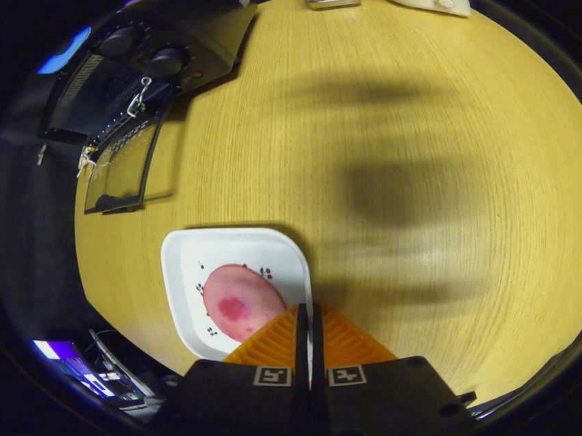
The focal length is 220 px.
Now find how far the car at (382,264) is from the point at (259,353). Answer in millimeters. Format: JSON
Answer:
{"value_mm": null}
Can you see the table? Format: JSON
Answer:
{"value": true}
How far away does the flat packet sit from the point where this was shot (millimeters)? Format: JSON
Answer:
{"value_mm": null}
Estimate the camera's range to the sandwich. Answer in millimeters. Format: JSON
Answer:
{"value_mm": null}
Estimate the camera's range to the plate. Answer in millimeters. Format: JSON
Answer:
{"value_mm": 207}
